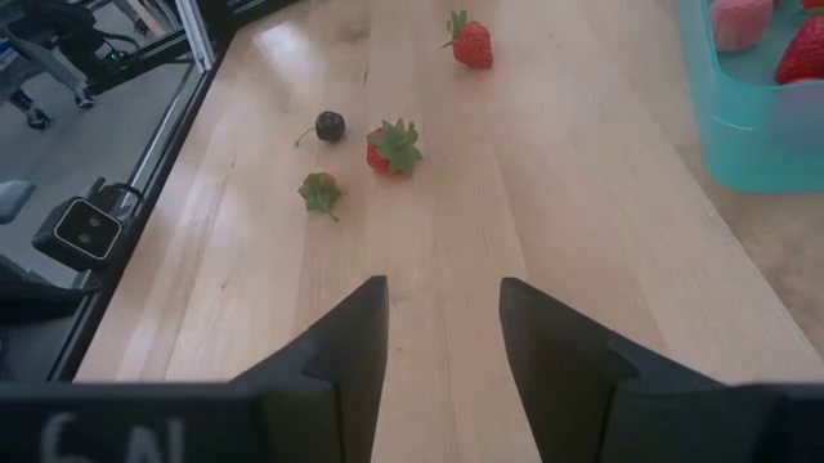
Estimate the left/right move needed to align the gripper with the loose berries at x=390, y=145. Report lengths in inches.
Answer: 1.0 inches left, approximately.
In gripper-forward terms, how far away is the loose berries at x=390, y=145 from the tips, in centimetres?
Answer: Still 18.4 centimetres.
